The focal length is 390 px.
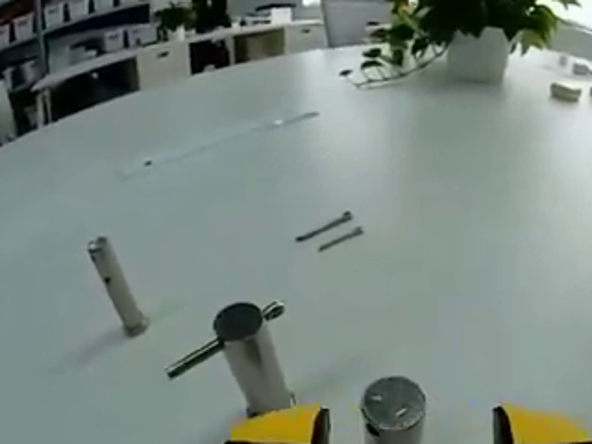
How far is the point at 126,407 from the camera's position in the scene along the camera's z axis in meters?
0.182

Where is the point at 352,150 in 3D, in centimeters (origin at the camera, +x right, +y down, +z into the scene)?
(6.2, -8.0, 43.2)

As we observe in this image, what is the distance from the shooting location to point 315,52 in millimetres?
1183

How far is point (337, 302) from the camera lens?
9.16 inches

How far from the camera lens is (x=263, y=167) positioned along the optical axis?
417mm

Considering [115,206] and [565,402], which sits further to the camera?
[115,206]

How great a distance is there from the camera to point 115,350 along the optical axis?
217 millimetres

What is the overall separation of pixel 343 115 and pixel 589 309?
1.417 feet

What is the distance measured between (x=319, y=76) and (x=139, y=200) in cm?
55.6

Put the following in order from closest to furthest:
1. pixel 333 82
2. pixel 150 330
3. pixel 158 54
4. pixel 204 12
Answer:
pixel 150 330
pixel 333 82
pixel 158 54
pixel 204 12

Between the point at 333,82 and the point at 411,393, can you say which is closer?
the point at 411,393

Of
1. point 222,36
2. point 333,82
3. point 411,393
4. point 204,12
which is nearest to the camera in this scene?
point 411,393

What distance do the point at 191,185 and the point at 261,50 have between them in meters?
3.436

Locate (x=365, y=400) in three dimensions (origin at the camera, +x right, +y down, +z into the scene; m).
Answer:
(0.018, 0.053, 0.106)

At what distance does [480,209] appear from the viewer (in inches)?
11.95

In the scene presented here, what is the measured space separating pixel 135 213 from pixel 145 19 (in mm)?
5304

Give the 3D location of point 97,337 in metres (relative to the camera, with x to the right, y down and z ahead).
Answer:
(-0.137, 0.071, 0.228)

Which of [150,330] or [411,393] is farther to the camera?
[150,330]

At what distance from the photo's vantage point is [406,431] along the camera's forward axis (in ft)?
0.323

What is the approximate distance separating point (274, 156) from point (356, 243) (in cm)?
19.2

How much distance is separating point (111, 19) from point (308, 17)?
261.9cm

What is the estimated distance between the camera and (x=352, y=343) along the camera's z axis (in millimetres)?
204

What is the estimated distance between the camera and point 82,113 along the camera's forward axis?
85.0 cm
